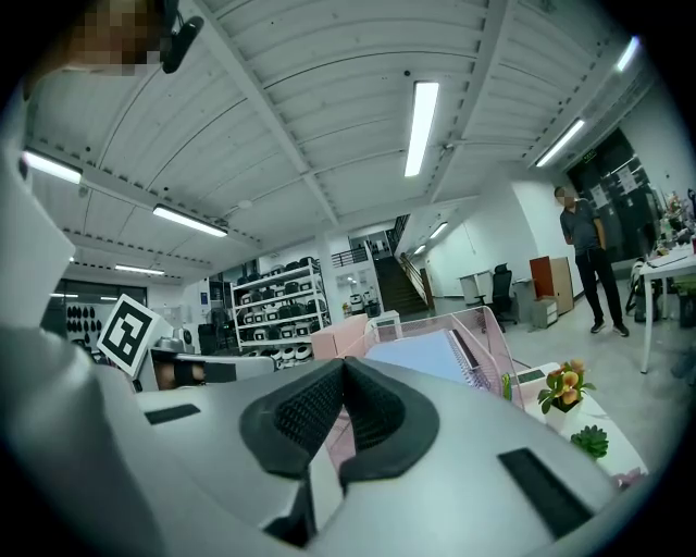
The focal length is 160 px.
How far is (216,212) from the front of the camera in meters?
2.203

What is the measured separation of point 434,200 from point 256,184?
10.778 ft

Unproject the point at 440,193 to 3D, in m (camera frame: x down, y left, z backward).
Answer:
(-1.760, -2.022, -2.986)

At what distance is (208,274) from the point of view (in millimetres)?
4237

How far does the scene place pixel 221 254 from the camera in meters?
3.644

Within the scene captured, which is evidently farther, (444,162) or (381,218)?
(381,218)

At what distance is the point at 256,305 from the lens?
10.739 ft

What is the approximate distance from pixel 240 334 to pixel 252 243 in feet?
6.959

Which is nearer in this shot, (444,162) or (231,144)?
(231,144)

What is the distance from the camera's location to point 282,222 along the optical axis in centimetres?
310.0

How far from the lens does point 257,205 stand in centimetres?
237.9

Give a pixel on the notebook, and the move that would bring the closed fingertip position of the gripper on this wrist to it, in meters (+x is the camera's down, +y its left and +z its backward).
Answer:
[419,356], offset (0.105, -0.152, -0.183)

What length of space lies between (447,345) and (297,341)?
9.737 feet

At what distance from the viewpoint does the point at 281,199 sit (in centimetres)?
242.6

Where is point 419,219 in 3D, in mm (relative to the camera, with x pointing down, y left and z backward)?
(-1535, -1987, -4091)

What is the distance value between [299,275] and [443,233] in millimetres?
4417

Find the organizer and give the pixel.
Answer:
(488,325)

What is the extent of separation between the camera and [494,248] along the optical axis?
2.760m

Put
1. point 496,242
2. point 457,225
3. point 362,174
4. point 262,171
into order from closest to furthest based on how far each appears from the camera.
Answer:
point 262,171 → point 362,174 → point 496,242 → point 457,225
